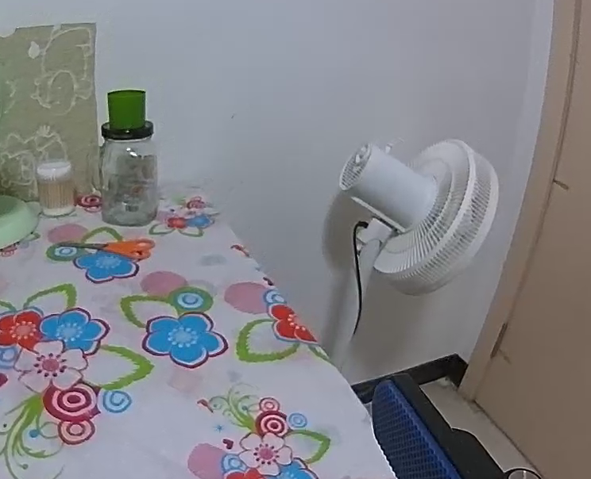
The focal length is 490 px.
Operator: I'm trying to figure out if the spot at <437, 139> or the spot at <58, 170> is closer to the camera. Which?
Robot: The spot at <58, 170>
Operator: Need depth of the spot at <259, 331> from the camera.
Robot: 19.4 inches
Operator: Estimate the true distance between the spot at <259, 331> and the spot at <437, 139>.
Robot: 28.8 inches
Operator: Report the depth value at the spot at <210, 300>.
Robot: 20.8 inches
